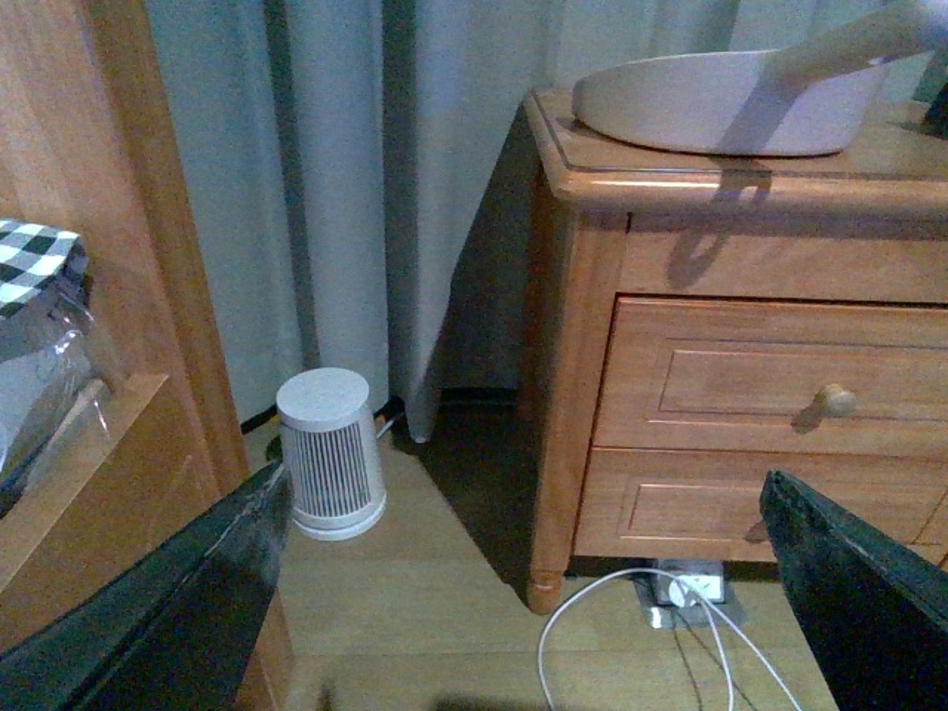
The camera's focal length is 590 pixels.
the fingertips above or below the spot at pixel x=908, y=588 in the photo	above
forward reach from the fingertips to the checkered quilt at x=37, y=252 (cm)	20.9
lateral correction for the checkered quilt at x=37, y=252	left
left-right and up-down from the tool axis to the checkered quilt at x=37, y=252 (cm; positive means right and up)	-22.9, -3.0
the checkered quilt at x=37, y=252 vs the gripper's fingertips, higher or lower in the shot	higher
